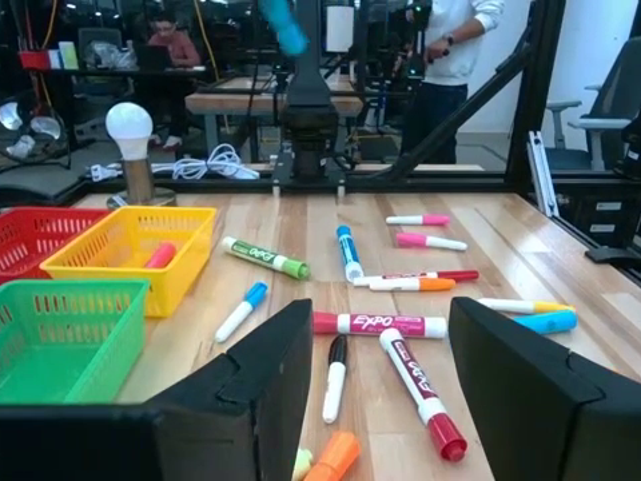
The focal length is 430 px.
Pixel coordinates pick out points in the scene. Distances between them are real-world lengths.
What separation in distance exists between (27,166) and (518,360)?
4526mm

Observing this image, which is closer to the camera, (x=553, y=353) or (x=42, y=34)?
(x=553, y=353)

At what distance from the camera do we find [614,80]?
2.01m

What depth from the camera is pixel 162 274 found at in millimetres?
370

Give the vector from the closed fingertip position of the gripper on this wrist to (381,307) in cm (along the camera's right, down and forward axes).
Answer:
(4.3, 4.5, 30.9)

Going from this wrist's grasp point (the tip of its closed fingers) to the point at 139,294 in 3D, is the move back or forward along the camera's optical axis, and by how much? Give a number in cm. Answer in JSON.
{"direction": "forward", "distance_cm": 22.8}

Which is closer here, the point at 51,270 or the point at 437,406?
the point at 437,406

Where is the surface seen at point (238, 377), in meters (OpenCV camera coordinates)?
(-0.012, 0.021, 0.066)

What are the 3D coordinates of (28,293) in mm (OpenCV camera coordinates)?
(-230, 42, 353)

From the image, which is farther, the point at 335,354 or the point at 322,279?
the point at 322,279

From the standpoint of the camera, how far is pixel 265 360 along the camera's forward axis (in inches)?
2.83

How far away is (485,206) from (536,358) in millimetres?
649

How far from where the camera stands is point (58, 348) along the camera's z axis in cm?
36.2

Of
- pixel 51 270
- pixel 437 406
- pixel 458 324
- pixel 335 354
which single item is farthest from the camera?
pixel 51 270

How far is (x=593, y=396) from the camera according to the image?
5.8cm

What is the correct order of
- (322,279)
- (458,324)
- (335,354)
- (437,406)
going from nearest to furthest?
1. (458,324)
2. (437,406)
3. (335,354)
4. (322,279)

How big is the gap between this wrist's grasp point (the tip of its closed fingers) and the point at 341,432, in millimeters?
188

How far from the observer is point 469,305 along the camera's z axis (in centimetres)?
9.9

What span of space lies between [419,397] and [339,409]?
0.06 m

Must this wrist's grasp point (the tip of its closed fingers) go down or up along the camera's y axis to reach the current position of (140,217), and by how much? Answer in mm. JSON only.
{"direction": "up", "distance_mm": 47}

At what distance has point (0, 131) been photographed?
12.580ft

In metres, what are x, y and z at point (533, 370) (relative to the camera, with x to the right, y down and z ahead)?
(0.034, 0.021, 0.067)

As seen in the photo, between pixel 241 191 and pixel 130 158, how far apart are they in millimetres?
176

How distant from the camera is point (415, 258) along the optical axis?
20.23 inches

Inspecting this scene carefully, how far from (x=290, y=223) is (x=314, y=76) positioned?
23.6 cm

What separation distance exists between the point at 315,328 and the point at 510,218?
0.40m

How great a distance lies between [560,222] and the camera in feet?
2.02
